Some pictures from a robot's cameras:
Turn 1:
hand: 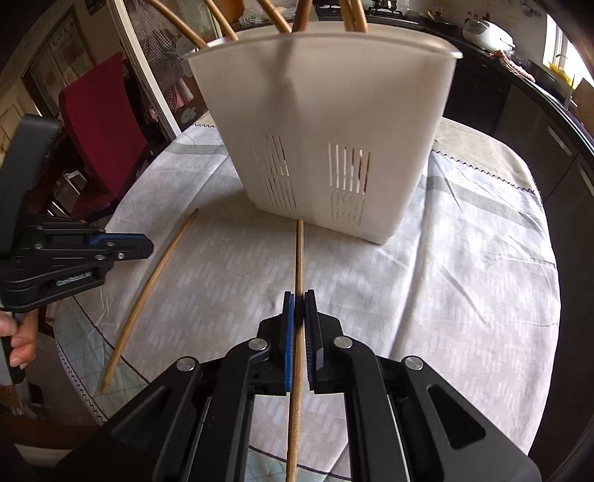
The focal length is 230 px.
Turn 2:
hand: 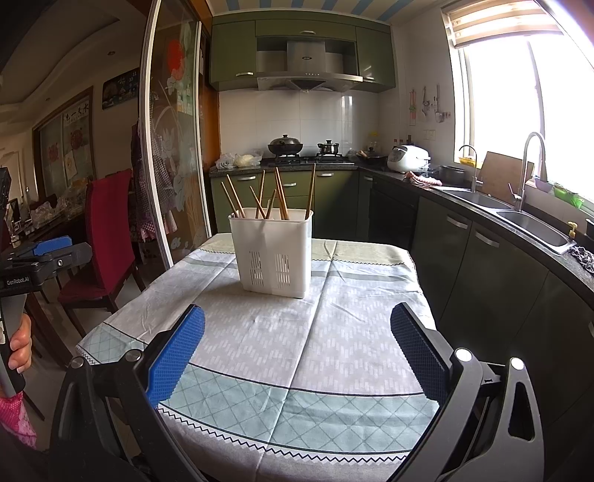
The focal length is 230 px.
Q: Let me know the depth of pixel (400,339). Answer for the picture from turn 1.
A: 14.5 cm.
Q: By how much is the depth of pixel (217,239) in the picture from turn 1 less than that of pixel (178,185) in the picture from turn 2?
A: 94.7 cm.
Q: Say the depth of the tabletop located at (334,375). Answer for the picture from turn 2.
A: 27.0 cm.
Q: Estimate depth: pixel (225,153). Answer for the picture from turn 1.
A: 27.8 cm.
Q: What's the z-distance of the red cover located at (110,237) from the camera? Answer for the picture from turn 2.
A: 89.9 cm.
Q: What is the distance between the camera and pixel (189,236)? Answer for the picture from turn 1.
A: 21.9 cm.
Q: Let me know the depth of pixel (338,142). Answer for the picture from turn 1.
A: 11.0 cm.
